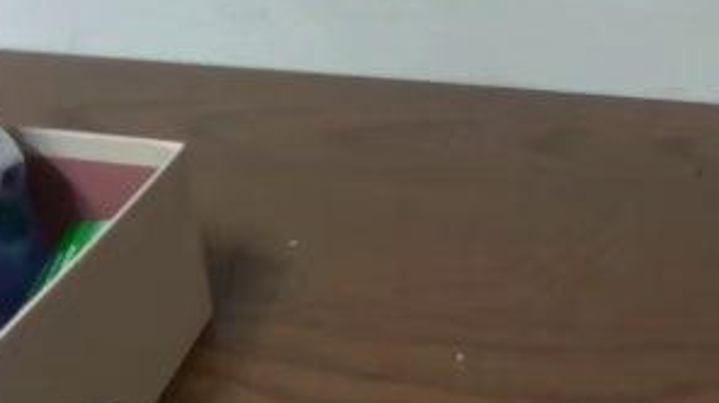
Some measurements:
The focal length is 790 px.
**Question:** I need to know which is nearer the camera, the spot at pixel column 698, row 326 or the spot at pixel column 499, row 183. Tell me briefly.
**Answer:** The spot at pixel column 698, row 326 is nearer the lens.

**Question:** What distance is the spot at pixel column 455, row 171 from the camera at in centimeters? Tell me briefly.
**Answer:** Close to 50.1 centimetres.

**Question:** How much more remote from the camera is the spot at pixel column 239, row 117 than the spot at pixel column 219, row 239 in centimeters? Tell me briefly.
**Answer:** by 13.0 centimetres

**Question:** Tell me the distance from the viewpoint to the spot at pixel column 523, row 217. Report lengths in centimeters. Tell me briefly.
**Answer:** About 45.0 centimetres from the camera.

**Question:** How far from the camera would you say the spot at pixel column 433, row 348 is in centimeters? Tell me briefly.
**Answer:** Close to 36.1 centimetres.

